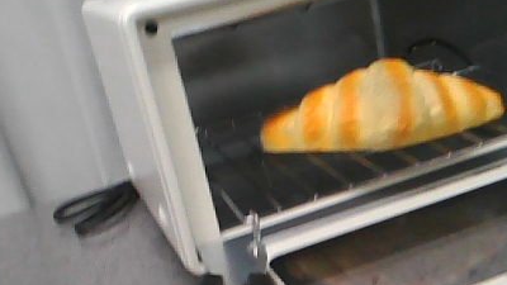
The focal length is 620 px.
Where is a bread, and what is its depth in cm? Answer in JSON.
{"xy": [389, 104], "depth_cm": 38.7}
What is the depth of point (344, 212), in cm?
41.0
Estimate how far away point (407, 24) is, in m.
0.583
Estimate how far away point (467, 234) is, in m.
0.425
